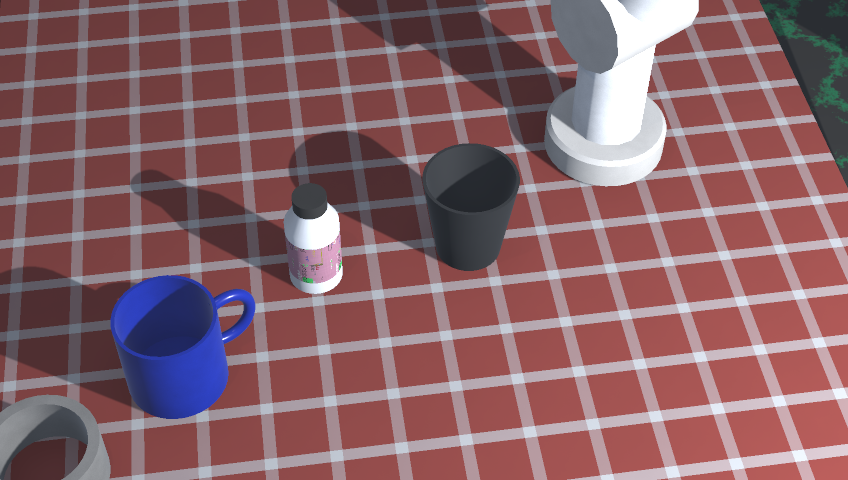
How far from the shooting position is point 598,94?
1.22 m

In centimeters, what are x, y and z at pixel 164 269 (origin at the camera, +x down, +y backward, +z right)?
(2.7, -121.4, -23.5)

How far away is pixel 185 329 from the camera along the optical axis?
1.15m

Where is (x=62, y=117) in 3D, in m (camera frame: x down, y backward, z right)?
(-0.123, -1.339, -0.362)

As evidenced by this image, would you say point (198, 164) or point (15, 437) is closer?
point (15, 437)

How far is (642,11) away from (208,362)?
1.519 ft

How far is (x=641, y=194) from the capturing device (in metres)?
1.27

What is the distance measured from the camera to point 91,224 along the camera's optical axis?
4.094 feet

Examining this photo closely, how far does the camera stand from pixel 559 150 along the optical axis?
4.178 feet

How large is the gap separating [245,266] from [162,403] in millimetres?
172

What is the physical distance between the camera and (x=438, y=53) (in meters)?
1.40

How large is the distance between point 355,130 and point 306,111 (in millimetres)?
57

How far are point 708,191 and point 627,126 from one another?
10.4 centimetres

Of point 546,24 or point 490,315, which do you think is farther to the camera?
point 546,24

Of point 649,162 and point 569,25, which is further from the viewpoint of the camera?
point 649,162

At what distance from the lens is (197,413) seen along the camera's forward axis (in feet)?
3.66

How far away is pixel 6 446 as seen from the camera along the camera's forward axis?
107.0 cm
